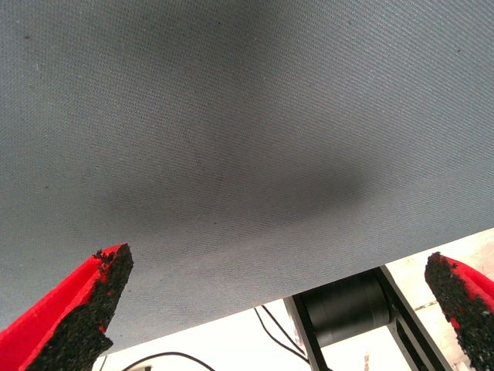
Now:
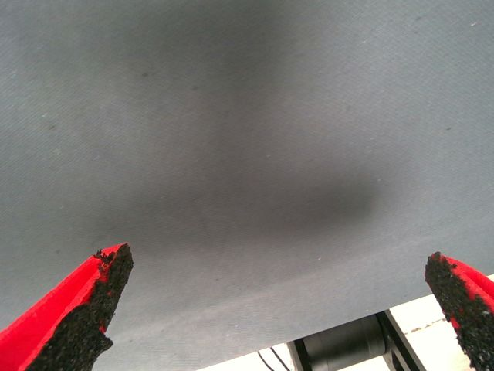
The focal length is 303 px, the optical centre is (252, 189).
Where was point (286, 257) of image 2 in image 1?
[287, 200]
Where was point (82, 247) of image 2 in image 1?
[72, 183]
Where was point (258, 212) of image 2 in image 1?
[256, 146]
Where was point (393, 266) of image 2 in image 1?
[398, 213]
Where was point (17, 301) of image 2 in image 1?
[9, 242]
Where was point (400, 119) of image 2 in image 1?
[407, 38]
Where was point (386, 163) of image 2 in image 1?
[391, 91]
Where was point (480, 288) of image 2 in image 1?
on the gripper
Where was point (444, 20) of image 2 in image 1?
out of view
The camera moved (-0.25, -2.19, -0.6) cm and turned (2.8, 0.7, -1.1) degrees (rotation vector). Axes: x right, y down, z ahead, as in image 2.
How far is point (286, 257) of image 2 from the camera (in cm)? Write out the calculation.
Same point in image 1: (287, 200)
Lens distortion: small
Corrected for the turn = (287, 200) rotated by (-2.8, -0.7, 1.1) degrees = (283, 215)
Parallax in y = 215 − 257 = -42 px
Pixels from centre = 215 − 189 = 26 px
Depth = (focal length × move down − pixels from centre × move ahead) ÷ parallax = (303 × (-2.19) − 26 × (-0.6)) ÷ (-42) = (-663.57 − (-15.6)) ÷ (-42) = -647.97 ÷ (-42) = 15.4 cm
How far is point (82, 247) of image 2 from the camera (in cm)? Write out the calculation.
Same point in image 1: (72, 183)
Lens distortion: small
Corrected for the turn = (72, 183) rotated by (-2.8, -0.7, 1.1) degrees = (67, 194)
Parallax in y = 194 − 247 = -53 px
Pixels from centre = 194 − 189 = 5 px
Depth = (focal length × move down − pixels from centre × move ahead) ÷ parallax = (303 × (-2.19) − 5 × (-0.6)) ÷ (-53) = (-663.57 − (-3)) ÷ (-53) = -660.57 ÷ (-53) = 12.5 cm
